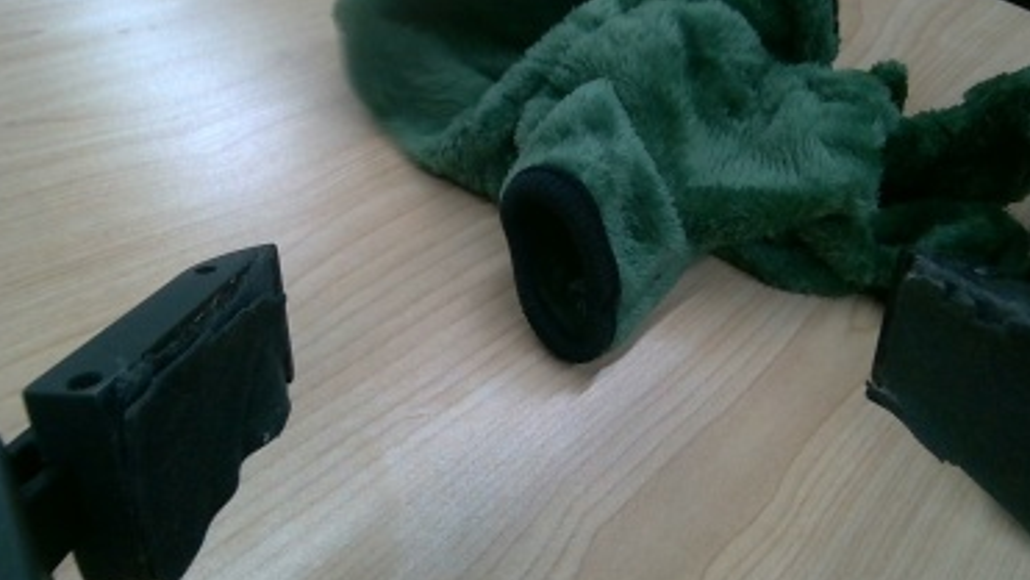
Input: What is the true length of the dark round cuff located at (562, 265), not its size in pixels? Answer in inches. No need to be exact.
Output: Estimated 2 in.
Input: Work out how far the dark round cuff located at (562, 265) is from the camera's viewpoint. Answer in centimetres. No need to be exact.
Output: Somewhere near 17 cm.
